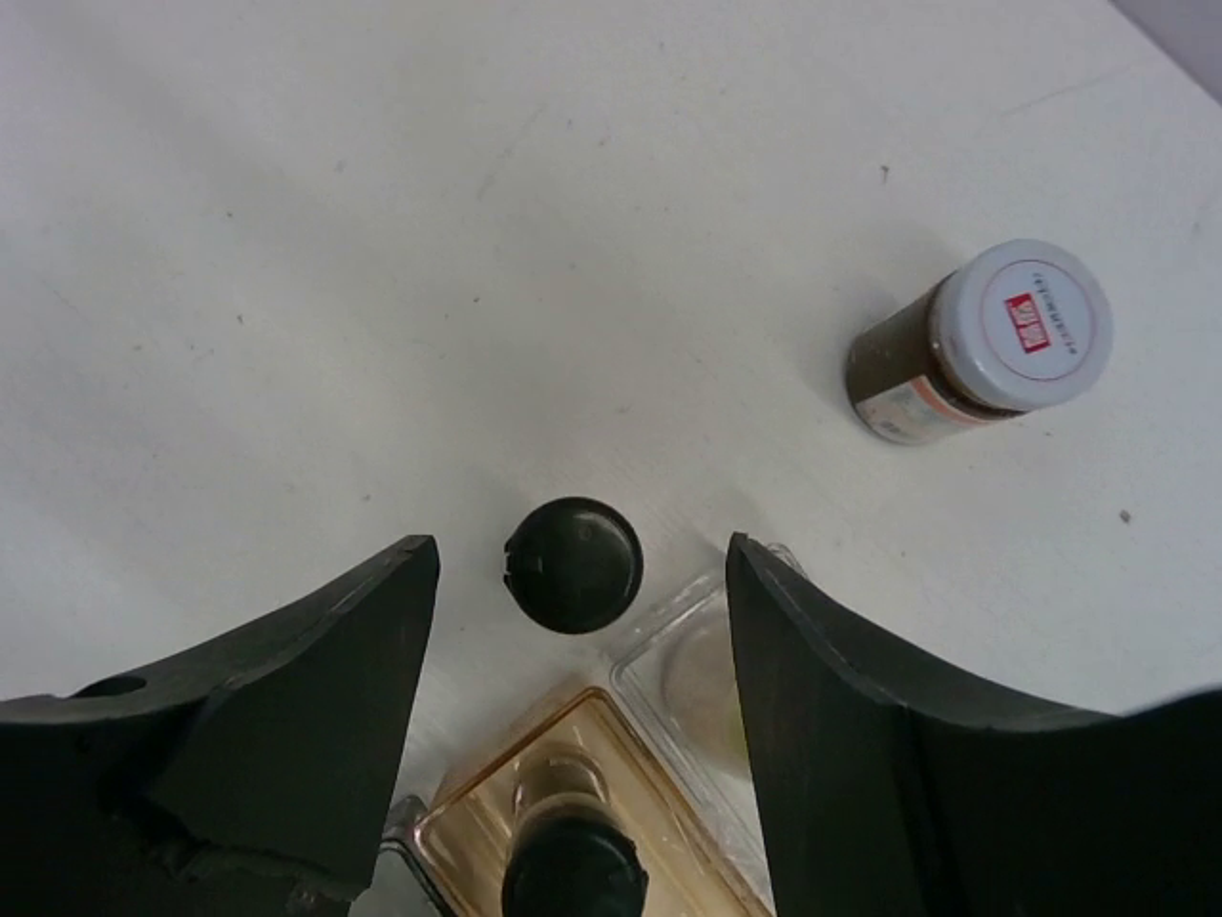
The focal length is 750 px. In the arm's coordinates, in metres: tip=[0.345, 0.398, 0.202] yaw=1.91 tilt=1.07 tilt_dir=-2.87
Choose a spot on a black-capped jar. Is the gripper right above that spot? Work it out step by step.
Black-capped jar: at (573, 566)
Going straight down, the gripper lands at: (560, 568)
Gap right in the image: about 0.003 m
Gap up in the image: about 0.001 m
Image right, in the arm's axes = (cos(yaw), sin(yaw)) = (cos(1.91), sin(1.91)) = (-0.333, 0.943)
Image up, in the arm's axes = (-sin(yaw), cos(yaw)) = (-0.943, -0.333)
Move = gap right * image right + gap up * image up = 0.003 * (-0.333, 0.943) + 0.001 * (-0.943, -0.333) = (-0.002, 0.002) m
New position = tip + move = (0.345, 0.398) + (-0.002, 0.002) = (0.343, 0.400) m
Distance to move = sqrt((-0.002)^2 + 0.002^2) = 0.003 m
Lined up (within 0.02 m)? 0.003 < 0.02, so yes
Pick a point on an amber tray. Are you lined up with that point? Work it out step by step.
Amber tray: at (468, 812)
Going straight down, the gripper lands at: (560, 568)
Gap right in the image: about -0.027 m
Gap up in the image: about -0.080 m
Image right, in the arm's axes = (cos(yaw), sin(yaw)) = (cos(1.91), sin(1.91)) = (-0.333, 0.943)
Image up, in the arm's axes = (-sin(yaw), cos(yaw)) = (-0.943, -0.333)
Move = gap right * image right + gap up * image up = -0.027 * (-0.333, 0.943) + (-0.080) * (-0.943, -0.333) = (0.084, 0.001) m
New position = tip + move = (0.345, 0.398) + (0.084, 0.001) = (0.429, 0.399) m
Distance to move = sqrt(0.084^2 + 0.001^2) = 0.084 m
Lined up (within 0.02 m)? 0.084 >= 0.02, so no
